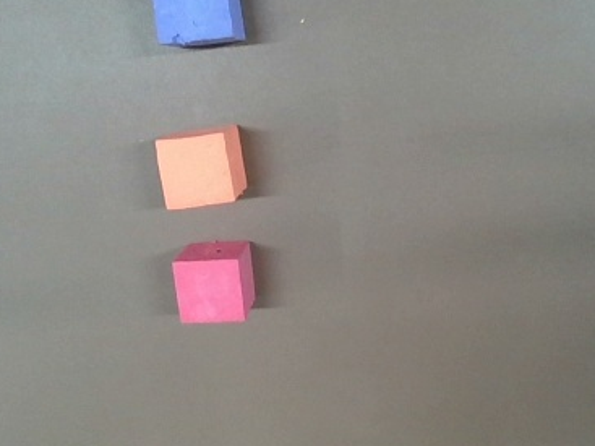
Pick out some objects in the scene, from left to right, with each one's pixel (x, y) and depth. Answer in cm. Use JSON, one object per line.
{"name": "orange cube", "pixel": [196, 167], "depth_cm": 52.5}
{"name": "pink cube", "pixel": [213, 279], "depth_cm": 55.6}

